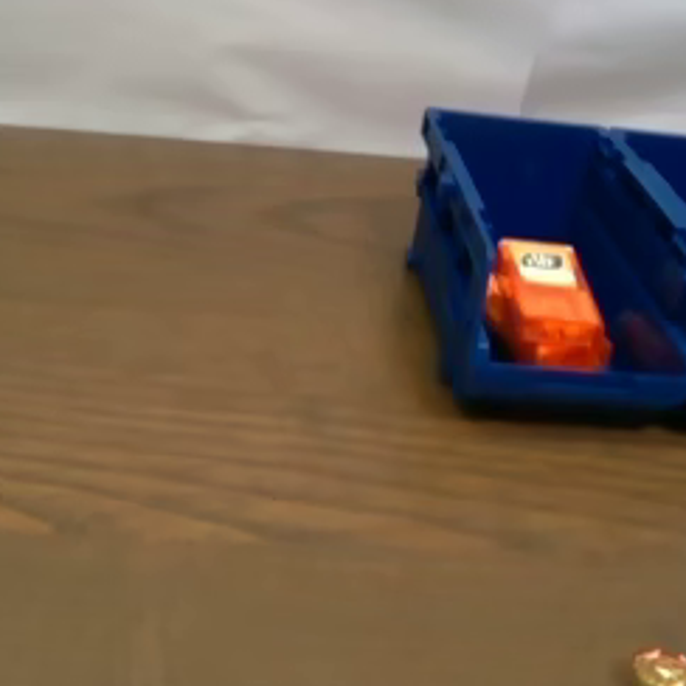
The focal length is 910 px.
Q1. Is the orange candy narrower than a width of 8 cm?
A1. yes

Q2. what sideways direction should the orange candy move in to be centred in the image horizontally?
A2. left

